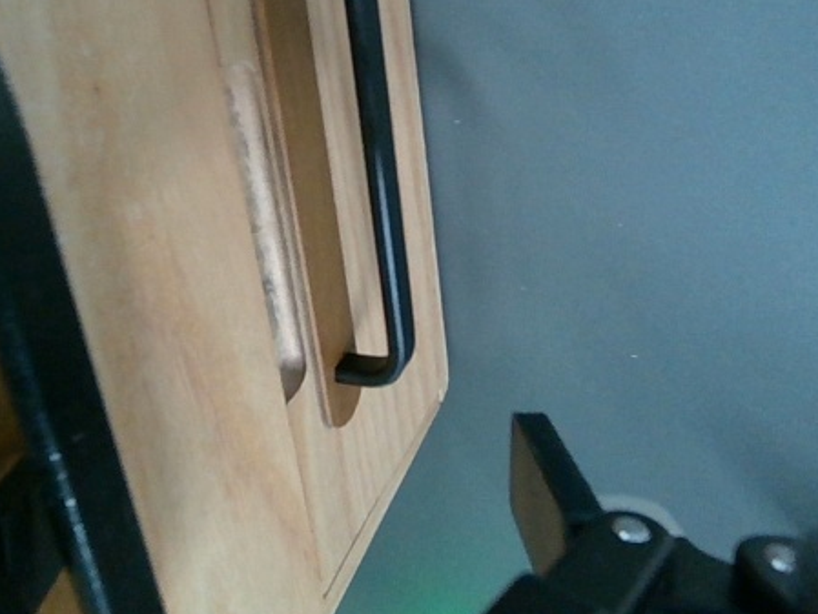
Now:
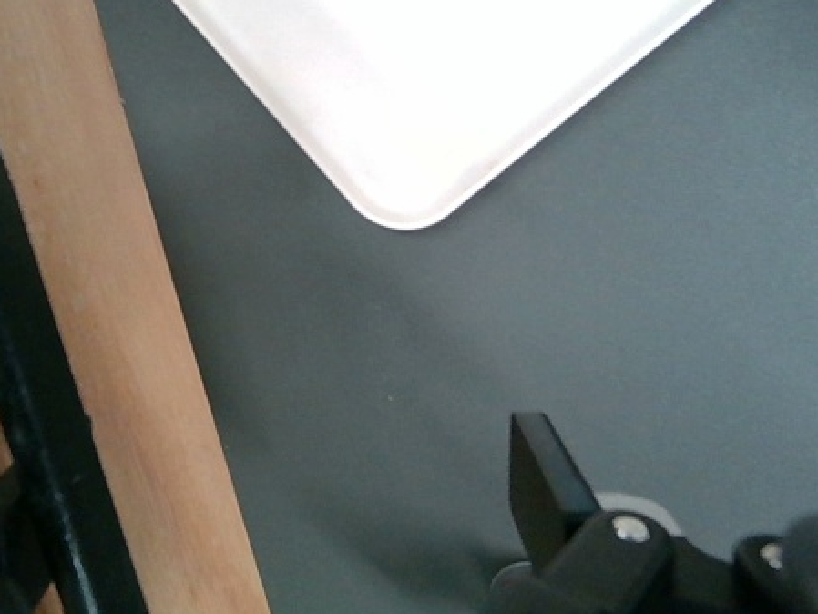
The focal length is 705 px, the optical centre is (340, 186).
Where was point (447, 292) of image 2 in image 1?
out of view
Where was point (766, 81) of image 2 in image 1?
out of view
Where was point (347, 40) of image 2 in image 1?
out of view
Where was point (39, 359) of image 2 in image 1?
on the gripper
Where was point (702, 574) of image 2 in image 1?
on the gripper
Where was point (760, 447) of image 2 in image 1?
out of view
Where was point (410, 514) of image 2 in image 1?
out of view
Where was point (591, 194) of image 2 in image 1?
out of view
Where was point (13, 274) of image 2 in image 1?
on the gripper
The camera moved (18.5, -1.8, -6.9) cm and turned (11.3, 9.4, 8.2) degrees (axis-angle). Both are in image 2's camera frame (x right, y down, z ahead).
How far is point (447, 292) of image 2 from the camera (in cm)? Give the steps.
Match in image 1: out of view, so can't triangulate
Depth by eye ≈ 38.0 cm
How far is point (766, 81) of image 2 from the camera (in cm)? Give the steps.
Match in image 1: out of view, so can't triangulate
Depth by eye ≈ 31.8 cm
